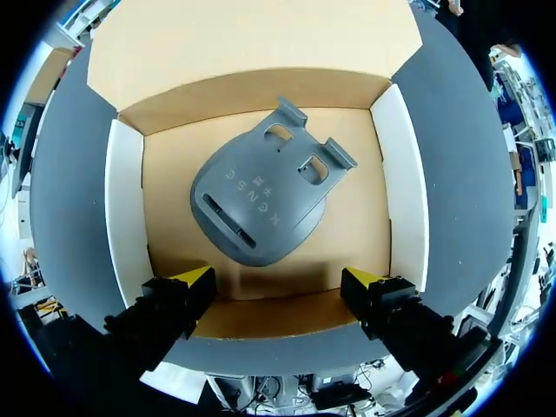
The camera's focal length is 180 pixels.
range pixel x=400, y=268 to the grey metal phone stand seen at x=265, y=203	101 millimeters
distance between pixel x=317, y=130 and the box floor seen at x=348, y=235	75 millimeters
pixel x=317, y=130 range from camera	118 millimeters
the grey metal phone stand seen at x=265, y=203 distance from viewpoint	98 millimeters
